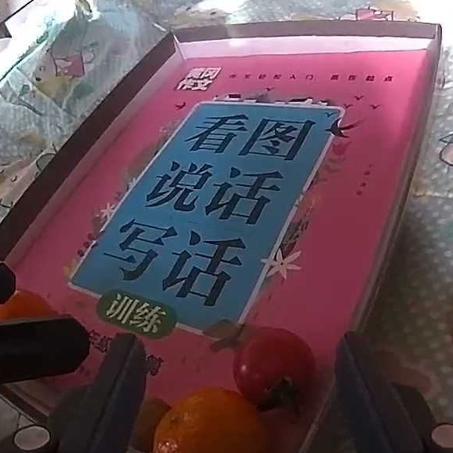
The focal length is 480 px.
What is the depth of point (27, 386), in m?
0.218
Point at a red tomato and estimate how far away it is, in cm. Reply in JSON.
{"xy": [273, 366], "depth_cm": 16.9}
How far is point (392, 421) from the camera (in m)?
0.082
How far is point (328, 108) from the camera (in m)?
0.300
